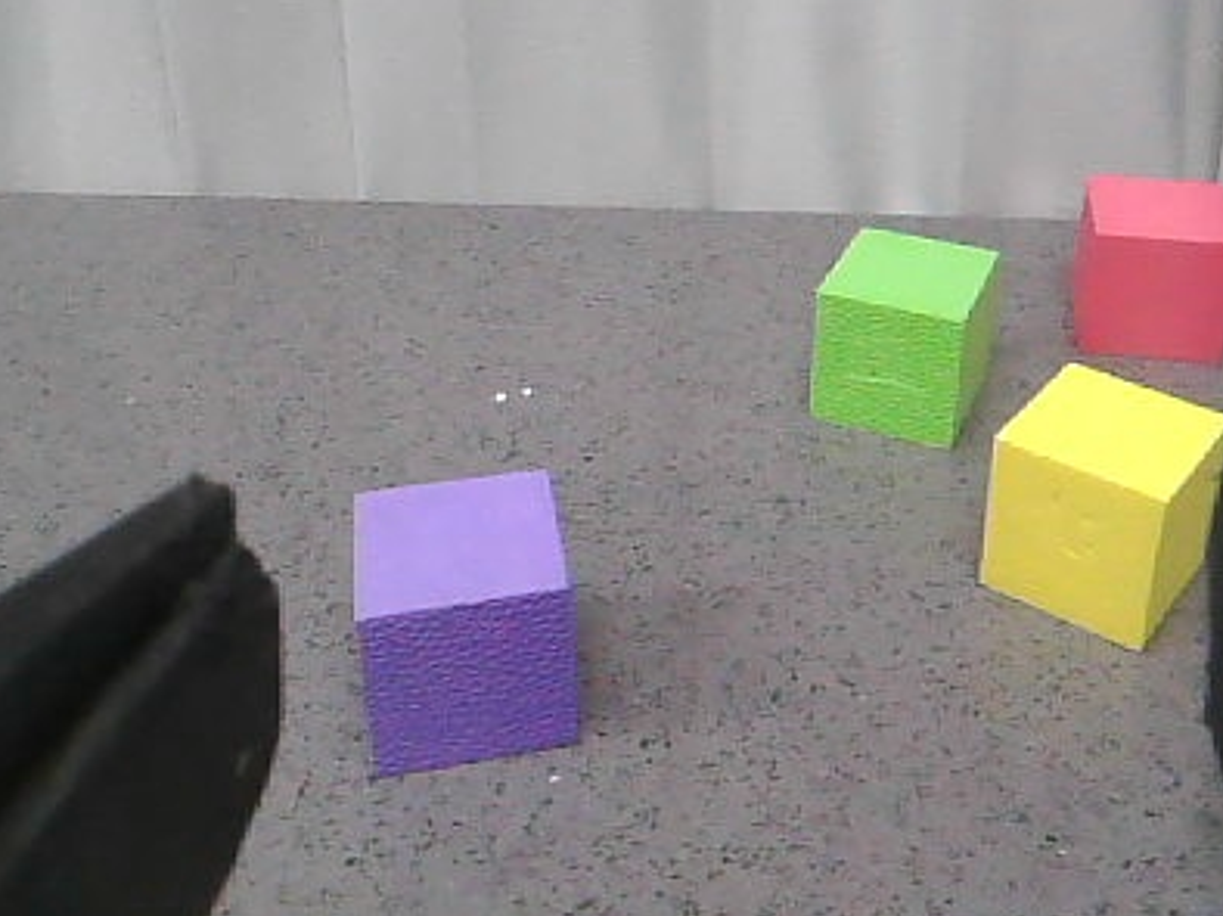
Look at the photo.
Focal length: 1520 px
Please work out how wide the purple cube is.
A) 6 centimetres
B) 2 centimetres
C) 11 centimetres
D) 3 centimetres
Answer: A) 6 centimetres
